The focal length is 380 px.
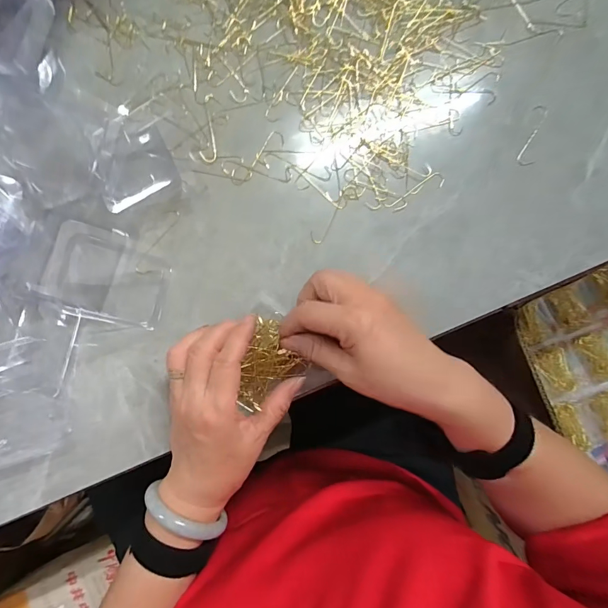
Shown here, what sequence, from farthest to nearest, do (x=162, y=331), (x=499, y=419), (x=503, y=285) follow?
(x=503, y=285) → (x=162, y=331) → (x=499, y=419)

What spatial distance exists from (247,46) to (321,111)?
0.09 m

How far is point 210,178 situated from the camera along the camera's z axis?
33.9 centimetres

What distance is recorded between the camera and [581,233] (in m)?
0.38

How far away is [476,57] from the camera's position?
0.39 m

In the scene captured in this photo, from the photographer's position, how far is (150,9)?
35.6 cm

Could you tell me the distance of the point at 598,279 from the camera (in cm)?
63.4

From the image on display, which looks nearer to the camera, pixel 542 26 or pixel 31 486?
pixel 31 486

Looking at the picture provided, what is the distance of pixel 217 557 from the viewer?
0.28 m

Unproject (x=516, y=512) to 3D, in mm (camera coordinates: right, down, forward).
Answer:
(173, 172, 314)

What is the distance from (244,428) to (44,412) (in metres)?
0.17

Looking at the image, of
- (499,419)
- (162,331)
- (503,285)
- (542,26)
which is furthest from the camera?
(542,26)

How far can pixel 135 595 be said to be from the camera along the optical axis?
0.859 ft

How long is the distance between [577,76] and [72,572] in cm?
87.7

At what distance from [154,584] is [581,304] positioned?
0.69 metres

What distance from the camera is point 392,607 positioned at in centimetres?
20.7

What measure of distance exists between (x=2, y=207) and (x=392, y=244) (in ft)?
1.09

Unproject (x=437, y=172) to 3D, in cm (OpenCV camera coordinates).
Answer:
(12.2, -12.0, 36.5)

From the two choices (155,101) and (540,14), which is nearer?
(155,101)

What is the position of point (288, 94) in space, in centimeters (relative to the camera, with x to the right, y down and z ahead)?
(-1.5, -19.2, 35.9)

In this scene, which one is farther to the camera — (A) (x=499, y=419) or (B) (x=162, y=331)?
(B) (x=162, y=331)

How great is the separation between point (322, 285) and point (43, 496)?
0.28 meters

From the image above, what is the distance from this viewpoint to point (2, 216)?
11.81 inches
